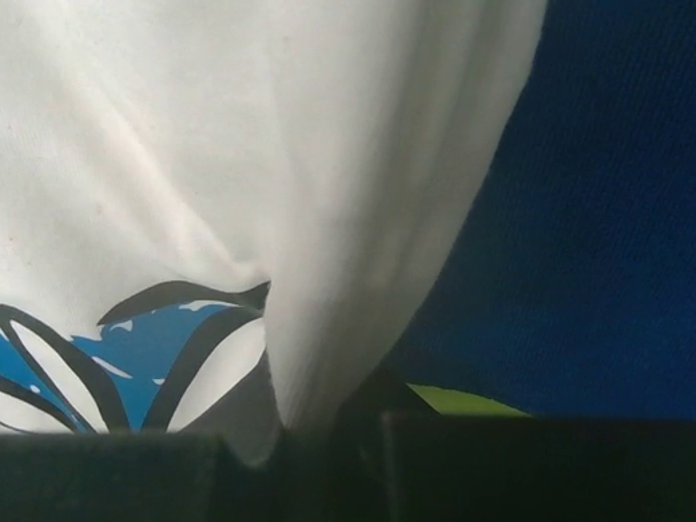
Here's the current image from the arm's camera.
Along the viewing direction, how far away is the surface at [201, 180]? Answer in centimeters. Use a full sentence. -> The camera sees the surface at [201, 180] at a depth of 13.8 centimeters.
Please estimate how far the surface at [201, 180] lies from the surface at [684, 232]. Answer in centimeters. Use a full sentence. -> Measured point to point, the surface at [201, 180] and the surface at [684, 232] are 10.7 centimeters apart.
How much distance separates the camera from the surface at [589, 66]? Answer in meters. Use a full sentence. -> Measured from the camera, the surface at [589, 66] is 0.108 meters away.
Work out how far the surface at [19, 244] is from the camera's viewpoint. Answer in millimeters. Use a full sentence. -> Along the camera's viewing axis, the surface at [19, 244] is 165 millimeters out.
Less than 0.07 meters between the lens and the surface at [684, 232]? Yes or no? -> No
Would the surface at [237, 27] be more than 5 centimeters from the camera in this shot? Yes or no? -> Yes
